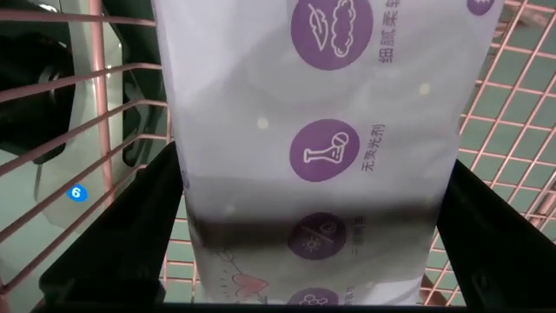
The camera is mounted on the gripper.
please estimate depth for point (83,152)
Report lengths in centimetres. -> 58.9 cm
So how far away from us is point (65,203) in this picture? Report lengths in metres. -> 0.635 m
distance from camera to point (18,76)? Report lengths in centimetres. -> 53.5 cm
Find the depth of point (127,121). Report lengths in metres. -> 0.587 m
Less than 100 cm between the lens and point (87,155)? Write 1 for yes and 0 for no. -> 1
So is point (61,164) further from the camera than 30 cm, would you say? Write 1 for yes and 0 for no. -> 1
